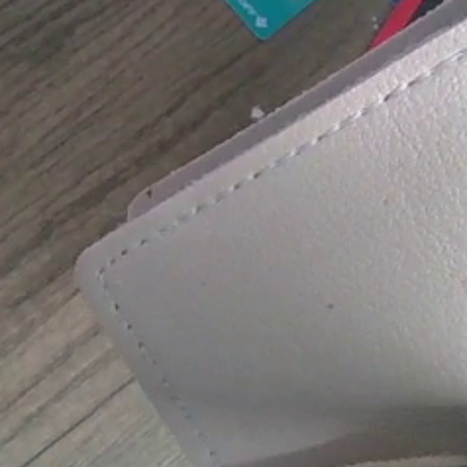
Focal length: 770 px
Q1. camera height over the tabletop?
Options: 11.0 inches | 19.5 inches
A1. 11.0 inches

